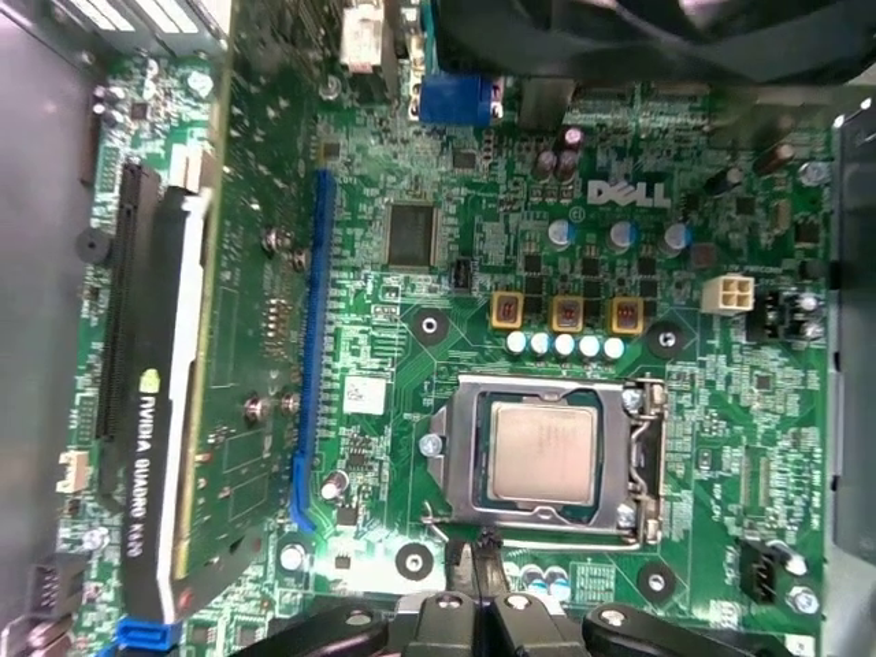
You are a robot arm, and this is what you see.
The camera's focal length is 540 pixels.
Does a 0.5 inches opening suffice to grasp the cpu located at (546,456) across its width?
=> No
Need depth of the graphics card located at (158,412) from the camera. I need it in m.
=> ~0.106 meters
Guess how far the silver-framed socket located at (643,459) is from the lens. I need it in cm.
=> ~16.7 centimeters
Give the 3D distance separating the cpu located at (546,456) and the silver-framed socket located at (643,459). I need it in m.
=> ~0.030 meters
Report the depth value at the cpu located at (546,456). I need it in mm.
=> ~166 millimeters
